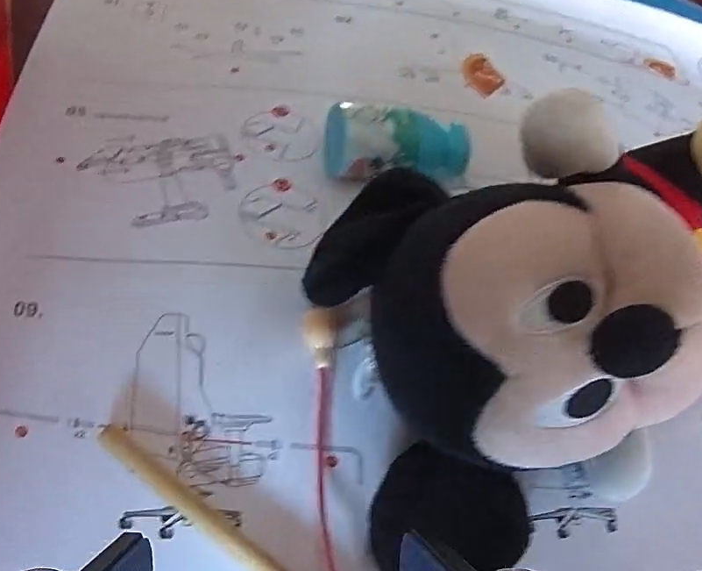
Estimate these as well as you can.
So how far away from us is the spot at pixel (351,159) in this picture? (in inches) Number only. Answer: 10.7
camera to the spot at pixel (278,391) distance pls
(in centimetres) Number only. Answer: 22.5
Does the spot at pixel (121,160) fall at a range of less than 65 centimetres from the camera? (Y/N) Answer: Y
